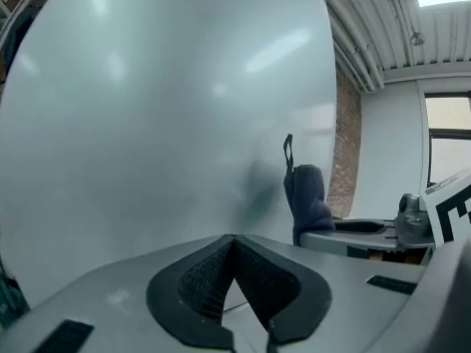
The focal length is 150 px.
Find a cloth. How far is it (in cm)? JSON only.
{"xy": [310, 201], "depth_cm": 14.4}
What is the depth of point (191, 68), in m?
0.131
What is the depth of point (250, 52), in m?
0.165
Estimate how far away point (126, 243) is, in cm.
11.1
